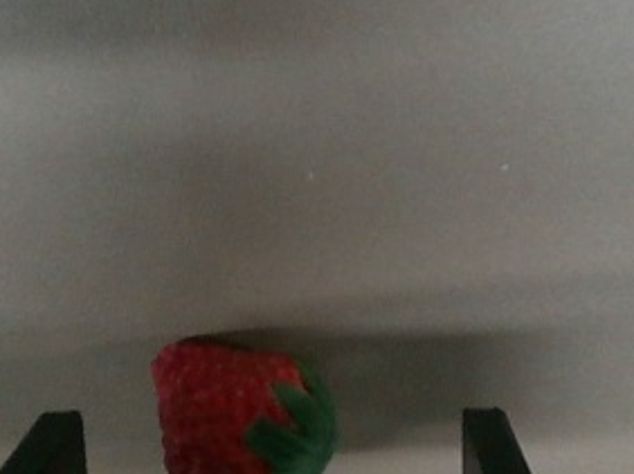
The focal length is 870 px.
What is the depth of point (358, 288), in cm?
16.9
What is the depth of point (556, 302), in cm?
16.9
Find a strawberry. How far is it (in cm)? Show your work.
Location: (248, 418)
Opposite edges: (162, 427), (333, 427)
Apparent size = 333 - 162 = 171 px
True size ≈ 3.3 cm
Distance from the camera = focal length * true size / apparent size = 870 * 3.3 / 171 = 16.8 cm
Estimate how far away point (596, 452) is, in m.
0.179
